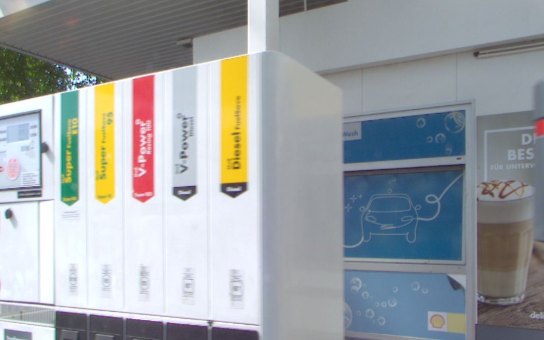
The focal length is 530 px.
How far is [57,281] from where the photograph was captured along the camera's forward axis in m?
17.6

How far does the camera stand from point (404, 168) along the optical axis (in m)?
6.67

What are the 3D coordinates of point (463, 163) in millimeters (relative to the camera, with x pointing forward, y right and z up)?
(6347, 2225, 61)

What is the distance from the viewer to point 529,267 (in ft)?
19.4

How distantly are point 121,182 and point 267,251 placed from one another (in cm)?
49

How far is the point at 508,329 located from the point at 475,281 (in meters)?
0.61

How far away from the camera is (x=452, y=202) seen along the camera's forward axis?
646cm

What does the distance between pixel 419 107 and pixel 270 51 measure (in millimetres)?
5606

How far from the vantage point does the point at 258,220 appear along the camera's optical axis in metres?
1.65

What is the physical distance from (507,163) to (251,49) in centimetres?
550

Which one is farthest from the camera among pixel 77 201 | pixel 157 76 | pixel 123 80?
pixel 77 201

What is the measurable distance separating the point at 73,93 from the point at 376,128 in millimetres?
5532

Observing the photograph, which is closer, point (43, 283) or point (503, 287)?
point (503, 287)

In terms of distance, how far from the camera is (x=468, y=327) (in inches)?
242

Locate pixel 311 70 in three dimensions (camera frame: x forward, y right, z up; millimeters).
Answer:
(1502, 107, 257)

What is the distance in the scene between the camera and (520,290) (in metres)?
5.92

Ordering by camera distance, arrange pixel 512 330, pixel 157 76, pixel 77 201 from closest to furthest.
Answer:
pixel 157 76
pixel 77 201
pixel 512 330

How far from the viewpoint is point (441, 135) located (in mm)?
6509

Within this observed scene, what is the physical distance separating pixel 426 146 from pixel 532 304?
2.08m

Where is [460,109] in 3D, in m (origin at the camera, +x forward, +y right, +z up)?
(6.44, 2.19, 0.66)

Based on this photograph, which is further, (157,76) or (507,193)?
(507,193)

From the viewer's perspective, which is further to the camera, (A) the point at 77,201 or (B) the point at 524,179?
(B) the point at 524,179

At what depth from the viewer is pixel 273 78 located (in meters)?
1.38
